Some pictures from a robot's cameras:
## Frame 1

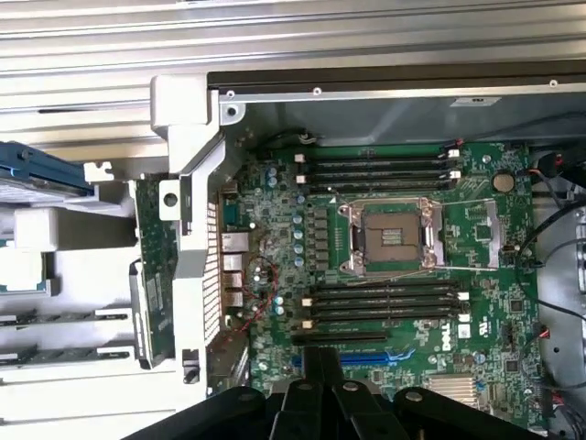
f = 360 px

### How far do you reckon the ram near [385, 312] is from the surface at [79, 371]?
Roughly 32.0 centimeters.

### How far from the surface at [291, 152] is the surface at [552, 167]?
Roughly 24.2 centimeters.

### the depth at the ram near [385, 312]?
Roughly 35.3 centimeters.

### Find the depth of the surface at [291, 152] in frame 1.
Roughly 35.9 centimeters.

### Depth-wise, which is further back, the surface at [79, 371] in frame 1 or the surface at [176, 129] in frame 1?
The surface at [79, 371] in frame 1.

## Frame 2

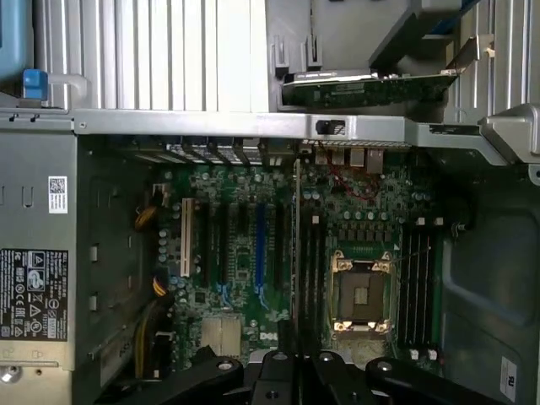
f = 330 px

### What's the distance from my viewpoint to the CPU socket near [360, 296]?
Roughly 37.7 centimeters.

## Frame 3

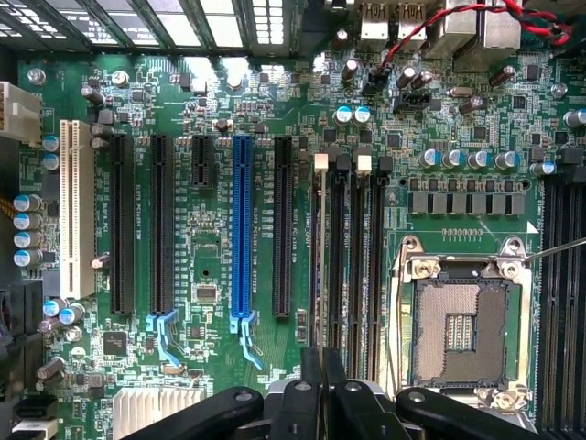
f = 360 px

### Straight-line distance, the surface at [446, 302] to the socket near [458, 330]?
Roughly 1.7 centimeters.

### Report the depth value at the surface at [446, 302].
Roughly 19.1 centimeters.

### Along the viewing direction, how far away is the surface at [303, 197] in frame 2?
Roughly 37.5 centimeters.

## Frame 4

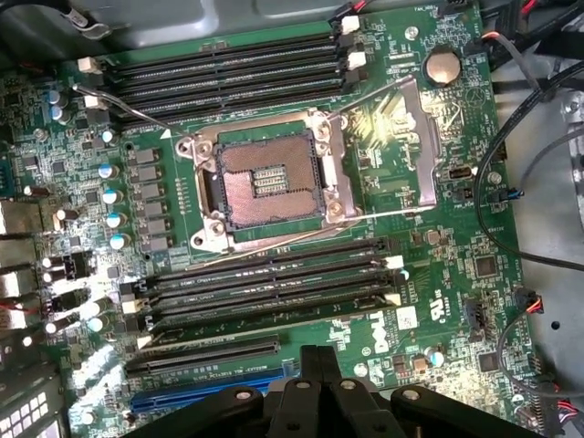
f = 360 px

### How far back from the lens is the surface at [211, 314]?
Roughly 21.2 centimeters.

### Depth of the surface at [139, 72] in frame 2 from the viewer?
Roughly 38.9 centimeters.

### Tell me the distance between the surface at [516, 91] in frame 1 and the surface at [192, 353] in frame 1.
Roughly 24.1 centimeters.

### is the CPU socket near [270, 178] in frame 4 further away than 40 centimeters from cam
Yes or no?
No.

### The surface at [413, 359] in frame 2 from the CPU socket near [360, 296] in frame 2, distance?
Roughly 9.6 centimeters.

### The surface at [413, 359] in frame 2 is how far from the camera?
Roughly 37.8 centimeters.

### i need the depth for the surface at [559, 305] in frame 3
Roughly 19.3 centimeters.

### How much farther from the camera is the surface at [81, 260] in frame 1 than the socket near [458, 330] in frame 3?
17.2 centimeters.

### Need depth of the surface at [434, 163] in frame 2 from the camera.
Roughly 37.4 centimeters.

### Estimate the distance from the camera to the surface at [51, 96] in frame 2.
Roughly 25.4 centimeters.

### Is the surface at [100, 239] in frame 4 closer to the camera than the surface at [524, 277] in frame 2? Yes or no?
Yes.

